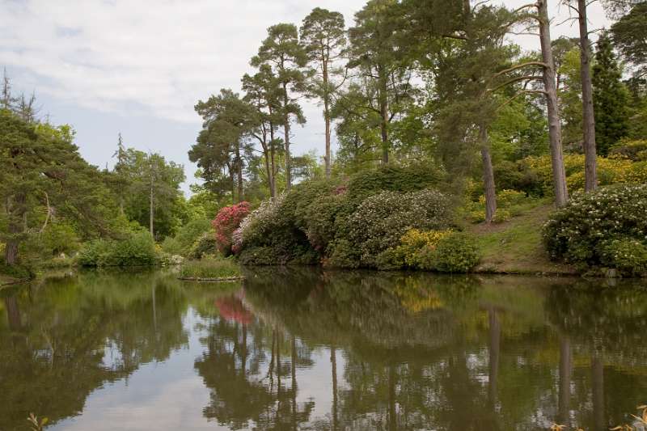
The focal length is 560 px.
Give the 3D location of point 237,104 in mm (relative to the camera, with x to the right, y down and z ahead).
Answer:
(-6880, -8850, 44562)

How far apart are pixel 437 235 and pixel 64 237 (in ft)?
93.6

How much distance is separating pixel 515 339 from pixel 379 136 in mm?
25656

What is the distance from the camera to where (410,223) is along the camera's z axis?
2334 cm

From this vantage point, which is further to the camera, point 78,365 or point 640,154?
point 640,154

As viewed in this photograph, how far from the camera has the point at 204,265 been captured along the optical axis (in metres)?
24.5

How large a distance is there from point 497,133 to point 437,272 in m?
9.91

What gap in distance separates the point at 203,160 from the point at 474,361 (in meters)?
44.1

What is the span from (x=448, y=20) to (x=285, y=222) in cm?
1481

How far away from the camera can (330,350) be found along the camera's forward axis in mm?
8664

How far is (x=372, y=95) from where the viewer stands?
100ft

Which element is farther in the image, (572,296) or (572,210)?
(572,210)

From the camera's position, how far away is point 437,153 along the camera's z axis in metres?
20.4

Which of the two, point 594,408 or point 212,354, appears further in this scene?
point 212,354

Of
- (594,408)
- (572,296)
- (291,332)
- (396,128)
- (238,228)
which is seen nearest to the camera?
(594,408)

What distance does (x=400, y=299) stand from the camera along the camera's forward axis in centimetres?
1423

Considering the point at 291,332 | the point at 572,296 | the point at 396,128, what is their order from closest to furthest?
the point at 291,332, the point at 572,296, the point at 396,128

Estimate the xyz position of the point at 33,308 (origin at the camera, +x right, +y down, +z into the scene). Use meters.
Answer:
(-8.18, 2.62, 15.74)

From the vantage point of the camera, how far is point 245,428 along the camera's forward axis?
17.8 feet

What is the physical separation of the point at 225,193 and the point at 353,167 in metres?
25.1

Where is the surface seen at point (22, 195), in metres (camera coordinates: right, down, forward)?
(-12.82, -0.86, 23.75)

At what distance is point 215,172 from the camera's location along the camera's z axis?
50.8 metres

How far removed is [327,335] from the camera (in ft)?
32.4
